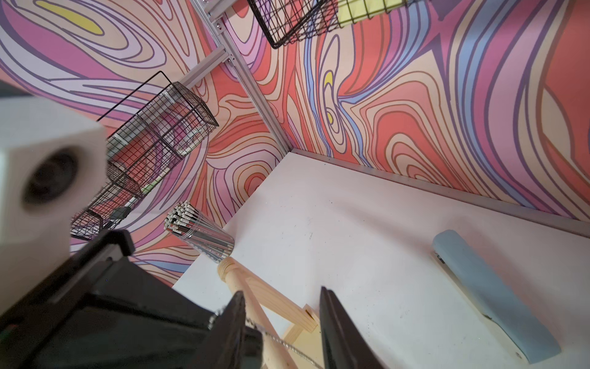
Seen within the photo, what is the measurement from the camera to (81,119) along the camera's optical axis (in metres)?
0.070

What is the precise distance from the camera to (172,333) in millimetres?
90

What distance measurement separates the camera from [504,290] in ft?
0.841

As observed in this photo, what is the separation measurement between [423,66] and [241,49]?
0.502m

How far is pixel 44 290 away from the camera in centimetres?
9.1

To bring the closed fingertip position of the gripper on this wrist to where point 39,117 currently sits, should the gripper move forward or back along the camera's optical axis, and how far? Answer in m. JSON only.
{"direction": "back", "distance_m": 0.036}

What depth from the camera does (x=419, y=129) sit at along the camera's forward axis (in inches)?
15.75

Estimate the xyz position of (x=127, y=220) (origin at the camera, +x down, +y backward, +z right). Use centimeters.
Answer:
(9.6, -58.8, -44.6)

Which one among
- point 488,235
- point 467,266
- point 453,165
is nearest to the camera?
point 467,266

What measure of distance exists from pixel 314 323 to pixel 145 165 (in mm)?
531

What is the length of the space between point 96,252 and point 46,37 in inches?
21.94

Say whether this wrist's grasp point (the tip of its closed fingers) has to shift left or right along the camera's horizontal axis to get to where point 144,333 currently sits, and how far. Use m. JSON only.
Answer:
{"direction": "left", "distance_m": 0.059}

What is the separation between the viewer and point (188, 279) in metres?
0.639

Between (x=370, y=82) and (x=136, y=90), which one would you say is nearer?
(x=370, y=82)

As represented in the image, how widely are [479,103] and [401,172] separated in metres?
0.220

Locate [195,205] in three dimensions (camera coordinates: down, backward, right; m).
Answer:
(0.066, -0.689, -0.297)

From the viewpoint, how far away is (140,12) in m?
0.479

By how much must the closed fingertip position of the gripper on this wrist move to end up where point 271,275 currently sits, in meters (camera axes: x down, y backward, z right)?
(0.155, -0.406, -0.033)

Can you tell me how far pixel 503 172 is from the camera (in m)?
0.346

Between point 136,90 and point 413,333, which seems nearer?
point 413,333

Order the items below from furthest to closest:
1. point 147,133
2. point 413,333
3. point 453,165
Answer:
point 147,133
point 453,165
point 413,333

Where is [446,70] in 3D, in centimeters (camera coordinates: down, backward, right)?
(-15.6, -30.4, 24.0)

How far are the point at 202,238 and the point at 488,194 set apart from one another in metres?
0.636

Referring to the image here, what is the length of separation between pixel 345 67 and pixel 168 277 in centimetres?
78.9

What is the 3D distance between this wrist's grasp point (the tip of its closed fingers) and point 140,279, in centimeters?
7.3

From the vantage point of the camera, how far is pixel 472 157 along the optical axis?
36.6 centimetres

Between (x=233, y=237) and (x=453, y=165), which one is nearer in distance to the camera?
(x=453, y=165)
